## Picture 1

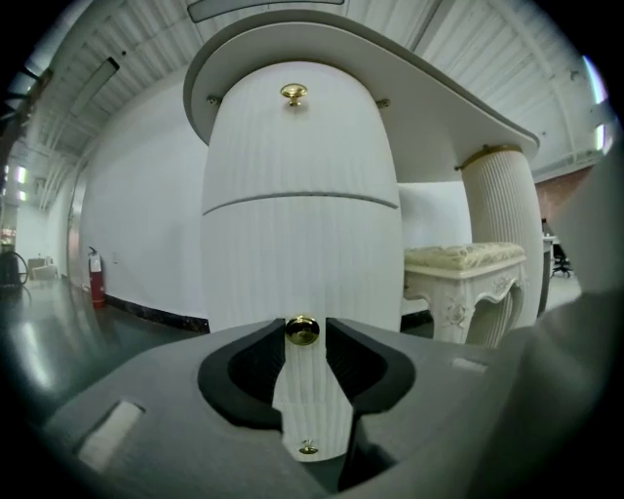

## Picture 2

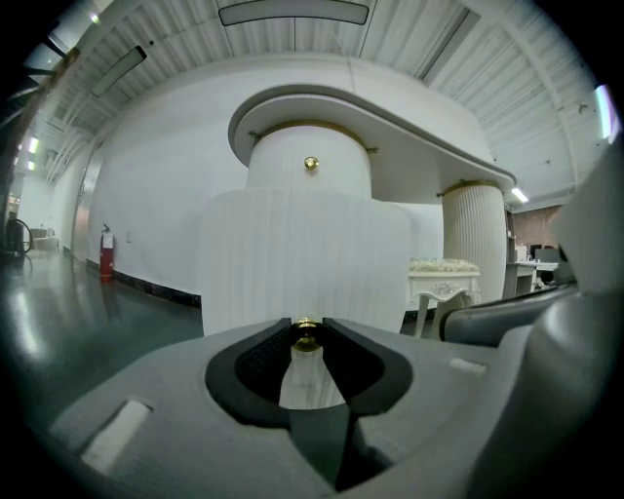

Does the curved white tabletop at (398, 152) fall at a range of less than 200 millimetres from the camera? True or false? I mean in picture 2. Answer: False
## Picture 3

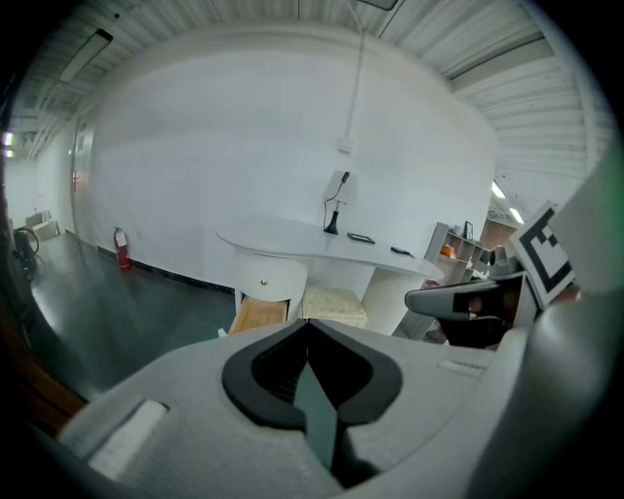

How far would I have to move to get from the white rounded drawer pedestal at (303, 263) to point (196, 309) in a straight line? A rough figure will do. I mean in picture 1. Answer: ~827 millimetres
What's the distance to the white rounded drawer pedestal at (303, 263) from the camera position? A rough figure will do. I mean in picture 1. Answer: ~123 millimetres
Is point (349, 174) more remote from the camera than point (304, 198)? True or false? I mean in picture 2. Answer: True
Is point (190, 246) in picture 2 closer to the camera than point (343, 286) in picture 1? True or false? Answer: False
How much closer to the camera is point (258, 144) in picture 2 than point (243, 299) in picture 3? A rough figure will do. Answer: 372 millimetres
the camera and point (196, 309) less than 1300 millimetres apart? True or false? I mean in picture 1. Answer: True
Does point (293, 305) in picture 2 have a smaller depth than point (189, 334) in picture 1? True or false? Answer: True
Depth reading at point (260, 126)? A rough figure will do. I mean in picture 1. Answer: ~114 millimetres
